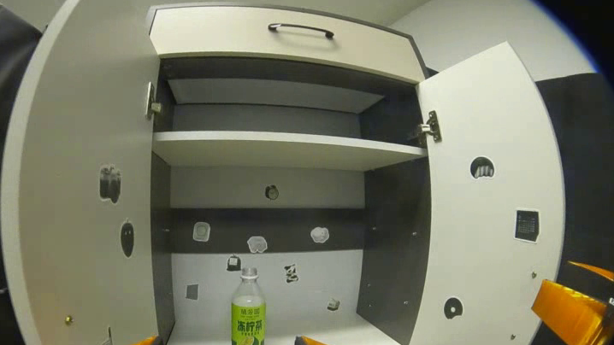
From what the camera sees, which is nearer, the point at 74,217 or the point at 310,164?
the point at 74,217

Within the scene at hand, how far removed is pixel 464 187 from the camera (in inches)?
15.26

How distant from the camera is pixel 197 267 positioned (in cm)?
54.2

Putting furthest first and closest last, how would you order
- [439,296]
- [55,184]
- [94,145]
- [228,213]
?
[228,213] → [439,296] → [94,145] → [55,184]

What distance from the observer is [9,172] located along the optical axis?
0.234 feet

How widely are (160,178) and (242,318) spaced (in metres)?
0.329

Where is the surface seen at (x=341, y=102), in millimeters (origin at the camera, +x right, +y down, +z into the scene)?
(93, -197, 661)

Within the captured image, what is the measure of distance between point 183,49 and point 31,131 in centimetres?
35.7

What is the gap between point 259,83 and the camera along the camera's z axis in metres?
0.530

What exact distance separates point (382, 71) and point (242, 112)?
35.9cm

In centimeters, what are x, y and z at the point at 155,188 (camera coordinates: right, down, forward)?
(-26.1, 2.4, 42.2)

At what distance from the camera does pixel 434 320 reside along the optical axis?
14.78 inches

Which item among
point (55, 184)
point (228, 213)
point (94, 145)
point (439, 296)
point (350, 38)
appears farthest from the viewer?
point (228, 213)

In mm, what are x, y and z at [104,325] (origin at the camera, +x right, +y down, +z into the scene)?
(-153, 134, 137)

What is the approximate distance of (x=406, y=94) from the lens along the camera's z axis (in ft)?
1.768

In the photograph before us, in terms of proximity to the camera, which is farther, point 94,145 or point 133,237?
point 133,237

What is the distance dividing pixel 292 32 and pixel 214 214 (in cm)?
47.1

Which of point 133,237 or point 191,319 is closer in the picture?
point 133,237

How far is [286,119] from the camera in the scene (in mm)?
693

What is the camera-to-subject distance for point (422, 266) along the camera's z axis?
457mm

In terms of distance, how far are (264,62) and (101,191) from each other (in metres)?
0.362

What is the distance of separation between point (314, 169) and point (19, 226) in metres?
0.638

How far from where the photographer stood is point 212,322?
1.712 ft
